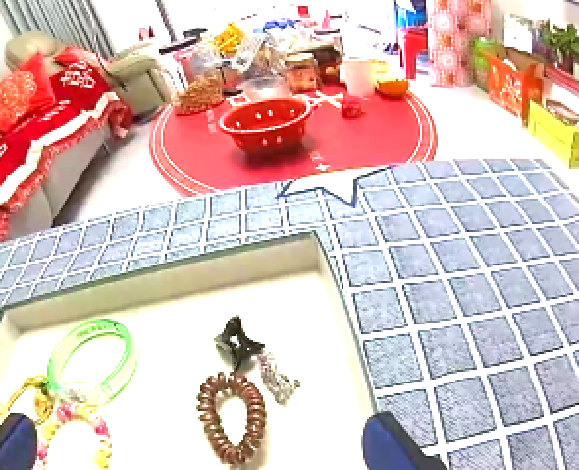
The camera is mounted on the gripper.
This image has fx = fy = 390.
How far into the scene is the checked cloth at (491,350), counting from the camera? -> About 22.7 cm from the camera.
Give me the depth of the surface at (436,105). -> 197.9 cm, roughly.
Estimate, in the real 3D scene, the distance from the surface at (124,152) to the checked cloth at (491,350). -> I'd say 221.2 cm.
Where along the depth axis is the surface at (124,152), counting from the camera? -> The depth is 207.7 cm.
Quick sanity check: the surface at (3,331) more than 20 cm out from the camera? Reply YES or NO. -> YES
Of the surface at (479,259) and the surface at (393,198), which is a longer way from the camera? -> It would be the surface at (393,198).
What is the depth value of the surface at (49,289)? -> Somewhere near 33.8 cm.
